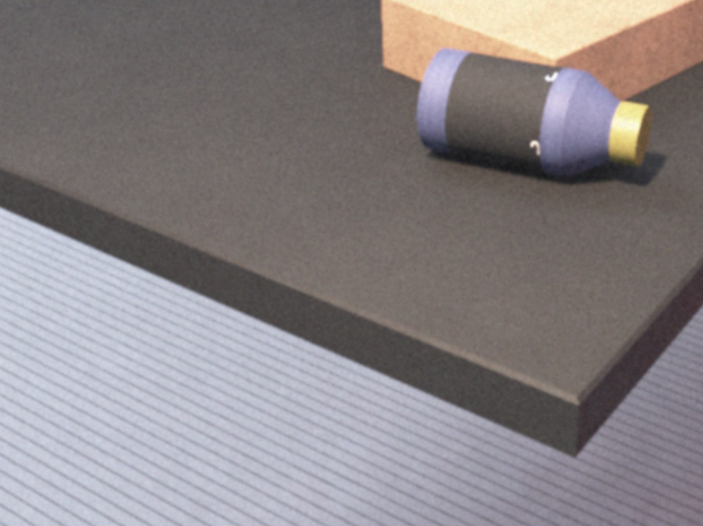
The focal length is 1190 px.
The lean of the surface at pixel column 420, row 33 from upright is 0 degrees.
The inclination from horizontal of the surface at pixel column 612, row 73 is 90 degrees.
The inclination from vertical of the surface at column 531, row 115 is 27 degrees.
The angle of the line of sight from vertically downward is 57 degrees.
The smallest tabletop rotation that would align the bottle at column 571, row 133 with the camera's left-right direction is 27 degrees.
